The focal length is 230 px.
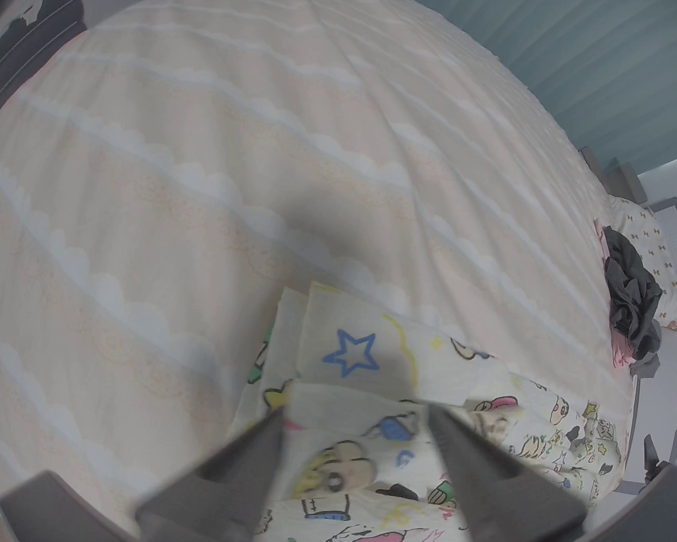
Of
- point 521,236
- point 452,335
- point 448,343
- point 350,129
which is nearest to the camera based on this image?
point 448,343

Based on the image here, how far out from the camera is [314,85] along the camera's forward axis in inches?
6.42

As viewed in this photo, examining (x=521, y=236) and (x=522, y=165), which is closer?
(x=521, y=236)

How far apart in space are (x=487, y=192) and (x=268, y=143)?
8.29 inches

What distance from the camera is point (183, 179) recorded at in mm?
114

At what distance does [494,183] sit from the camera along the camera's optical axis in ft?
0.700

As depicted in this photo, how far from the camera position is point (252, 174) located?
127 mm

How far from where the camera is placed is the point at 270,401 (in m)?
0.088

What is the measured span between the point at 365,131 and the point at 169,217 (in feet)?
0.476

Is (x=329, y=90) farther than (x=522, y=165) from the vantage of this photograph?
No

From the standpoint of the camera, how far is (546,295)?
0.650 feet

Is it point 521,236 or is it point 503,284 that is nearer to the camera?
point 503,284

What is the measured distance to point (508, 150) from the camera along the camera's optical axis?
250mm

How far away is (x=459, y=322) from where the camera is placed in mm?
143

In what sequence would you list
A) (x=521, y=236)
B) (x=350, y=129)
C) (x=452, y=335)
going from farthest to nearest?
(x=521, y=236) > (x=350, y=129) > (x=452, y=335)

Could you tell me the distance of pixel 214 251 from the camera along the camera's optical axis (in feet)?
0.359

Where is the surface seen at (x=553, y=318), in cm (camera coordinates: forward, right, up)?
(19.4, 25.4, -5.1)

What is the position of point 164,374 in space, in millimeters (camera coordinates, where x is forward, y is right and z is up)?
(86, -84, -47)

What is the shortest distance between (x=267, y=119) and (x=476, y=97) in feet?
1.146

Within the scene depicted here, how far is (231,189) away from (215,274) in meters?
0.050

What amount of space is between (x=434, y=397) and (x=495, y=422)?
0.174 ft

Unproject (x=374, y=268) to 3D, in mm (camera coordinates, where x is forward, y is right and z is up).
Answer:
(133, 21, 1)

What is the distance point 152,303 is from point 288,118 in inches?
5.70
